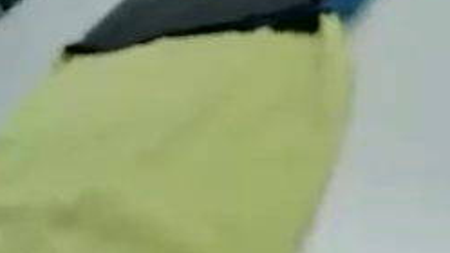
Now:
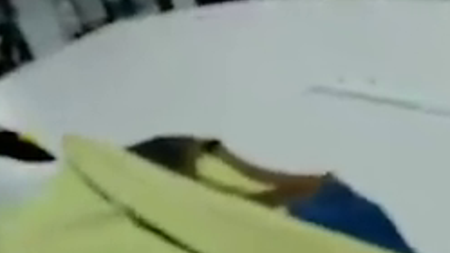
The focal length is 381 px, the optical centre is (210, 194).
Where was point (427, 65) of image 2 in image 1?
out of view
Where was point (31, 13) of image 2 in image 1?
out of view
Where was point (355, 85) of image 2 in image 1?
out of view
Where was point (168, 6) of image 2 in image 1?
out of view
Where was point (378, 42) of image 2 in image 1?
out of view
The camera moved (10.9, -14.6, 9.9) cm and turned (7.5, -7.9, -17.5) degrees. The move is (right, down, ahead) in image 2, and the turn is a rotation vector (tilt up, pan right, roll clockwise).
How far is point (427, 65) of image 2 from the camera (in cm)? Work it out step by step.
Match in image 1: out of view, so can't triangulate
Depth ≈ 39.0 cm
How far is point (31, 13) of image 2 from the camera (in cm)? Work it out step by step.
Match in image 1: out of view, so can't triangulate
Depth ≈ 481.0 cm
